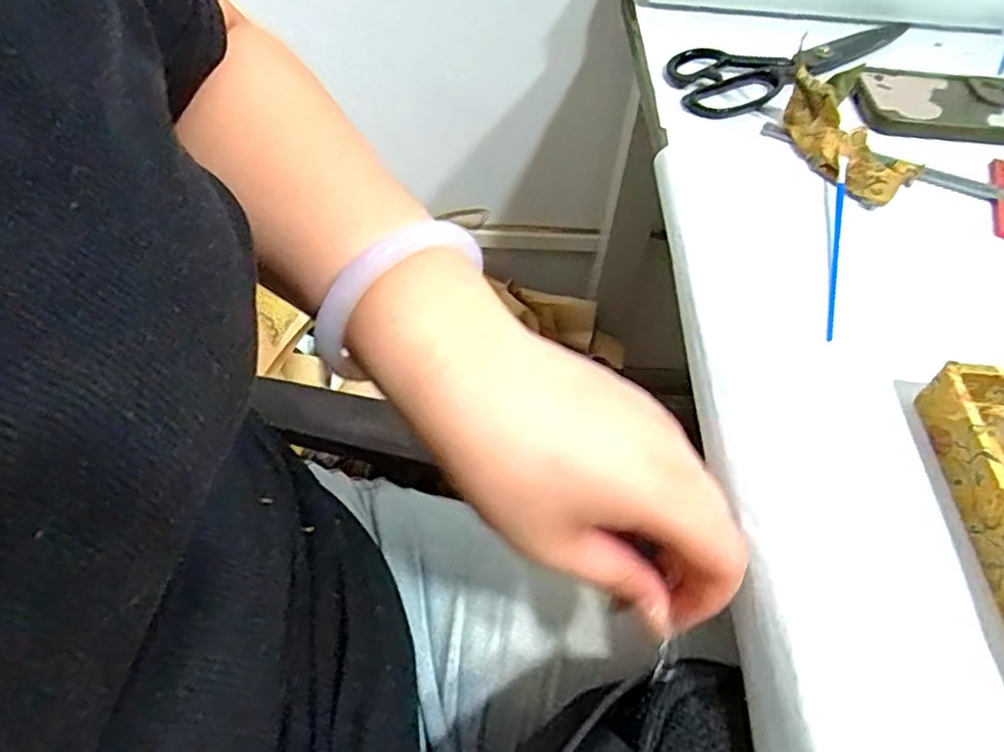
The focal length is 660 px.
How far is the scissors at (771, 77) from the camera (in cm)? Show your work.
Edges: (665, 64), (904, 34)
True span parallel to the image plane: about 19.4 cm
Span in pixels = sqrt((904 - 665)^2 + (64 - 34)^2) = 241 px
Depth = focal length * true span / span in pixels = 660 * 19.4 / 241 = 53.1 cm
